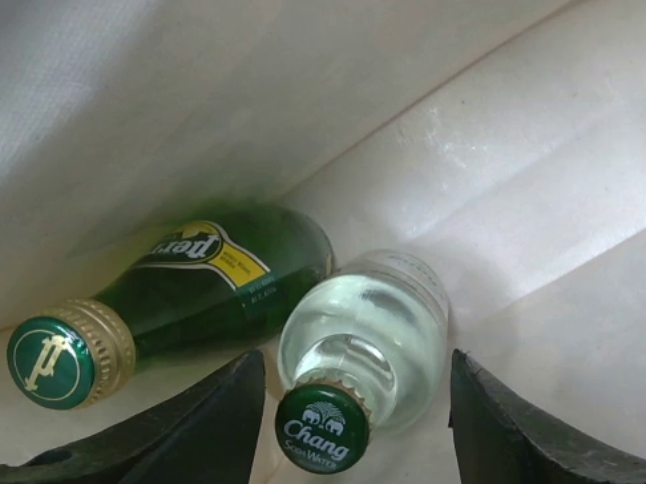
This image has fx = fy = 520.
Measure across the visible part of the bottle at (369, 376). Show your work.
Real span ≈ 6.0 cm
Opposite edges: (308, 294), (405, 425)
Span in the image = √((405 - 308)² + (425 - 294)²) = 163 px
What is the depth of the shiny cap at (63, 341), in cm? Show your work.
Real span ≈ 2.6 cm
Opposite edges: (47, 308), (94, 401)
Span in the image = √((94 - 47)² + (401 - 308)²) = 104 px
Distance from the camera = focal length · real span / span in the image = 520 · 2.6 / 104 = 13.0 cm
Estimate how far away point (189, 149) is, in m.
0.158
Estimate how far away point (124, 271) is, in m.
0.178
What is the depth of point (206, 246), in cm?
19.2
